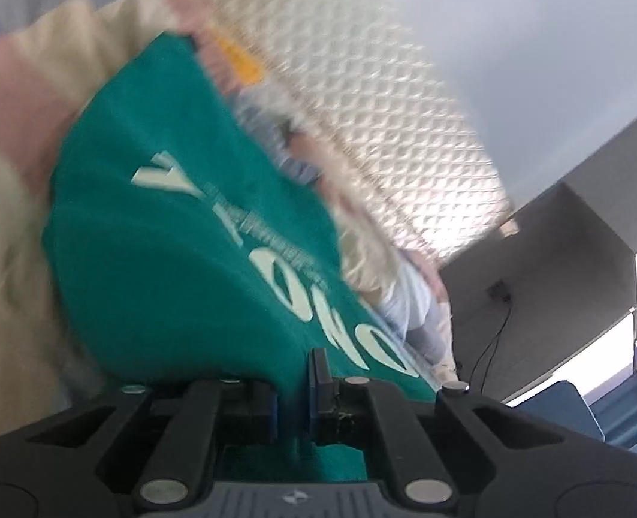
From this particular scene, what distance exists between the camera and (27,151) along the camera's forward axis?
366mm

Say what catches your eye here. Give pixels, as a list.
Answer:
- green sweatshirt (190, 238)

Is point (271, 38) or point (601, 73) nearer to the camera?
point (271, 38)

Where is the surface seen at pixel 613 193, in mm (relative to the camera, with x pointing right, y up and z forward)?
(1115, 240, 1411)

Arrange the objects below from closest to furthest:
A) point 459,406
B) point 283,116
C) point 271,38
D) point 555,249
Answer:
1. point 459,406
2. point 271,38
3. point 283,116
4. point 555,249

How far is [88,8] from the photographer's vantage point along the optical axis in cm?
54.9

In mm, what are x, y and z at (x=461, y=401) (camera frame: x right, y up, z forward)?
(32, -32, 93)

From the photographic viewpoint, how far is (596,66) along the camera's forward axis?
138.0 centimetres

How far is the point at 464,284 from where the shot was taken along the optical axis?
6.011ft

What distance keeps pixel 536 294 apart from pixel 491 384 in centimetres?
43.6

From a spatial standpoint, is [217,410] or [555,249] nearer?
[217,410]

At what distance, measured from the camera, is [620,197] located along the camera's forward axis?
4.528ft

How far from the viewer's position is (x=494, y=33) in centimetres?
127.0

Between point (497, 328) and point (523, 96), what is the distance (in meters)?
0.968

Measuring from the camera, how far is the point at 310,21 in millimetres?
1062

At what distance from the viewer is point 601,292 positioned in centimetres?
157.7

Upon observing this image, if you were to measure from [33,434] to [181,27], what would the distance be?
0.858 meters

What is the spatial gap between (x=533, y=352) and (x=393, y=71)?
4.014 ft
